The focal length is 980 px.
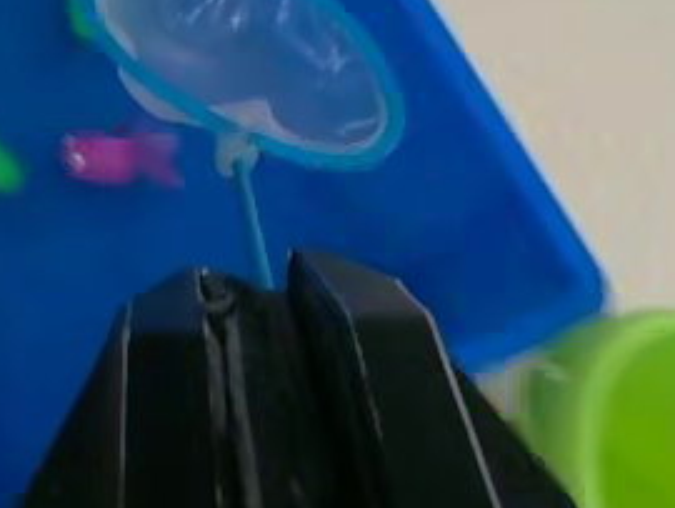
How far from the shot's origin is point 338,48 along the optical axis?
0.229m

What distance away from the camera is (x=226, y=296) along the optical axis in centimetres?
7.9

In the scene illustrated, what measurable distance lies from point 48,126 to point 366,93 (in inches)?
3.77

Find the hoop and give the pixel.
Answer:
[241, 56]

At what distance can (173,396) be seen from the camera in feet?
0.218

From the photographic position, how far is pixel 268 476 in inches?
2.56

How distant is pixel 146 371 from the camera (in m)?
0.068

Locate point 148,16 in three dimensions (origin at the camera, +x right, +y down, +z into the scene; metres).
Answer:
(-0.043, -0.053, 0.215)

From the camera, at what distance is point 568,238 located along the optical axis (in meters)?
0.272

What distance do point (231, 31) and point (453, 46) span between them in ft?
0.285

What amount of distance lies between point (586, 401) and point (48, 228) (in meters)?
0.143

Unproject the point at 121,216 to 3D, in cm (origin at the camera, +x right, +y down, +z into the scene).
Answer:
(-6.0, -1.0, 26.4)

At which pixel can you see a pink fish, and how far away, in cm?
(128,153), 27.0 cm

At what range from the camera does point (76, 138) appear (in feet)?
0.865

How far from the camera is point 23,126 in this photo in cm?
26.2

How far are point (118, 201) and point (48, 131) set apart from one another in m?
0.028
